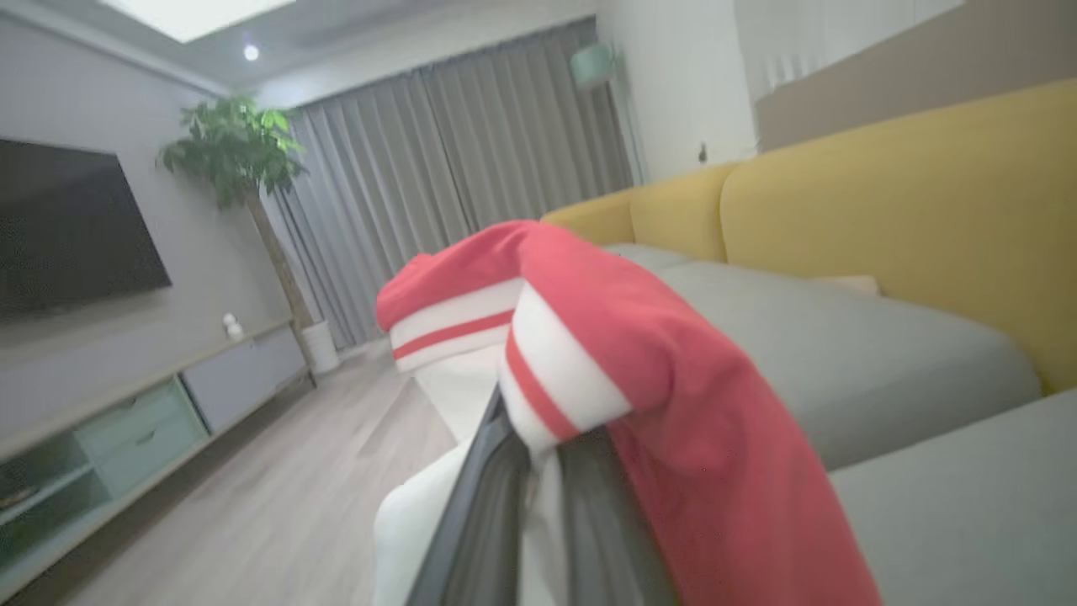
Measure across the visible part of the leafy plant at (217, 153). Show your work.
True span ≈ 80.5 cm
Edge pixels: (166, 166), (291, 135)
Apparent span = √((291 - 166)² + (166 - 135)²) = 129 px
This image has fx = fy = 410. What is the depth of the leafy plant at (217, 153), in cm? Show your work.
Distance from the camera = focal length · true span / apparent span = 410 · 80.5 / 129 = 255.9 cm
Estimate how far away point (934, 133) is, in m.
0.723
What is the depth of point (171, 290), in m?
2.262
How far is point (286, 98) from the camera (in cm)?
330.4
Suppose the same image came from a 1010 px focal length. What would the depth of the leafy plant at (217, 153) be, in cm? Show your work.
Distance from the camera = focal length · true span / apparent span = 1010 · 80.5 / 129 = 630.3 cm
